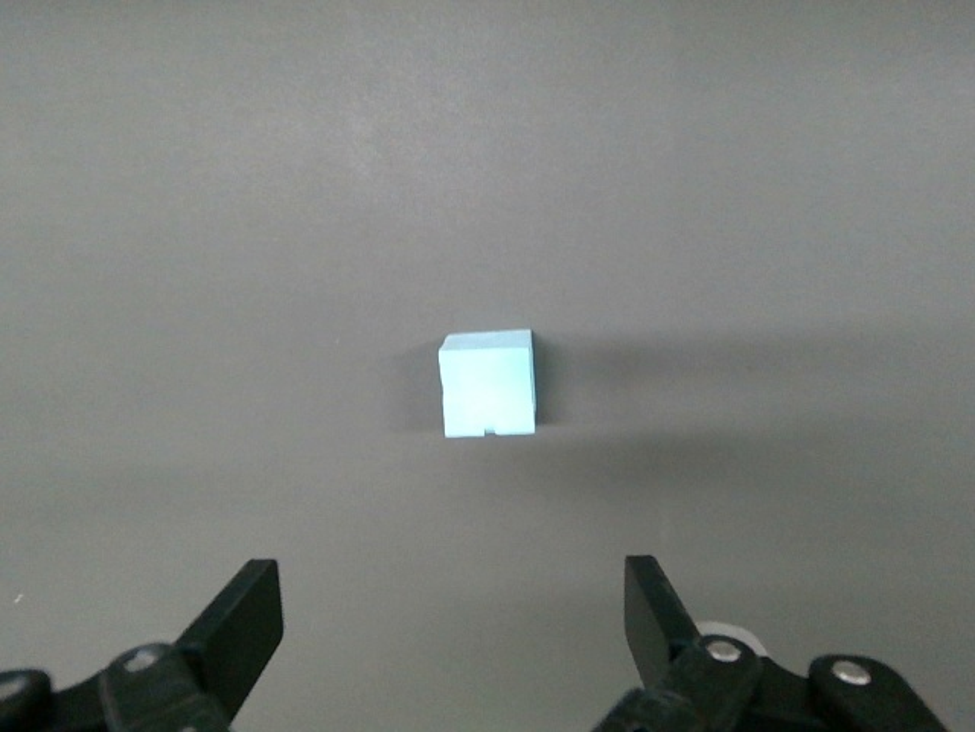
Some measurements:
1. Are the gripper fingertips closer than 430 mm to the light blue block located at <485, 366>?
yes
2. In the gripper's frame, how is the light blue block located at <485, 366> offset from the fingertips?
5 mm to the right, 47 mm up and 214 mm forward
